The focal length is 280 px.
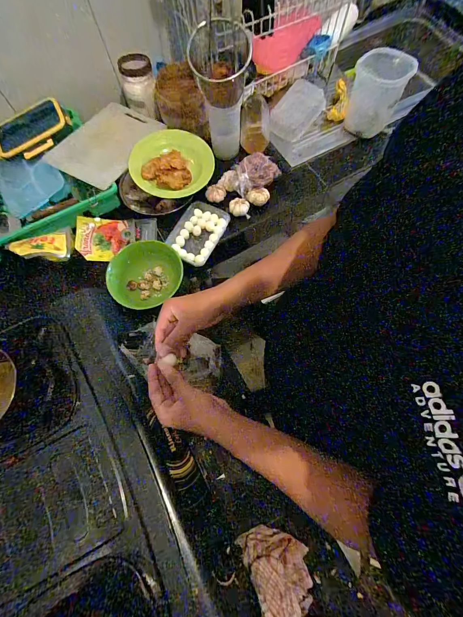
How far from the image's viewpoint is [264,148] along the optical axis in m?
0.803

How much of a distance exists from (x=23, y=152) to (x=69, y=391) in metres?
0.647

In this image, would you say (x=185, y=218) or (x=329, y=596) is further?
(x=185, y=218)

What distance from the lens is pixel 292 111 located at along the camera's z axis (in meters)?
0.831

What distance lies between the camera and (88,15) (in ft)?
2.365

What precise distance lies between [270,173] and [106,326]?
56.5 cm

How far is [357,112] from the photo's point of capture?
0.820m

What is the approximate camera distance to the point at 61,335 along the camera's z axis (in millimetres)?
554

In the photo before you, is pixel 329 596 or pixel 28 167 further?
pixel 28 167

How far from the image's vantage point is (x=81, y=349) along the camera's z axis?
1.810ft

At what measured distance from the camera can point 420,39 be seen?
3.106 ft

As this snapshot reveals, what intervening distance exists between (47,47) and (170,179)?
1.648 ft

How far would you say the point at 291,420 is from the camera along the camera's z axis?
1.531ft

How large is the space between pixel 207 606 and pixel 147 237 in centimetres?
75.3

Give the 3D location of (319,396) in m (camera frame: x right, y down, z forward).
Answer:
(0.154, 0.154, 0.491)

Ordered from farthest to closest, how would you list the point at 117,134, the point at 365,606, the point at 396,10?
1. the point at 396,10
2. the point at 117,134
3. the point at 365,606

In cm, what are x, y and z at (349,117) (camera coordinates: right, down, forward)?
(34.4, -55.9, 82.4)

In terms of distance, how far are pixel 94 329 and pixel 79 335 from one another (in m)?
0.031

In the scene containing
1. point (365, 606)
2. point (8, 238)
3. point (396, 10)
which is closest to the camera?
point (365, 606)

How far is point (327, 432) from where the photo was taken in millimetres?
445

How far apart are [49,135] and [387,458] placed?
3.339 feet

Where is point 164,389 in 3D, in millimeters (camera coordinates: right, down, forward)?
(-110, 133, 462)
